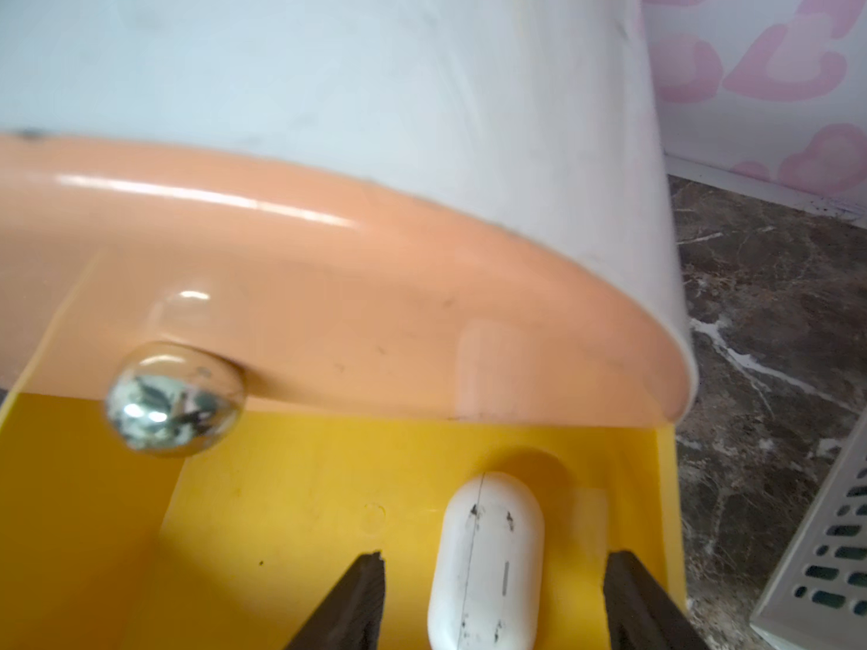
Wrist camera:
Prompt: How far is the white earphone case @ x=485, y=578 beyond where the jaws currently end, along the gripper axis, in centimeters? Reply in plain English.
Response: The fingertips would draw even with the white earphone case after a forward move of 2.9 cm.

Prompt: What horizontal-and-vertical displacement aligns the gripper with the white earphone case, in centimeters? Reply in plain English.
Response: The end effector points straight at the white earphone case after shifting 0.2 cm left and 4.1 cm down.

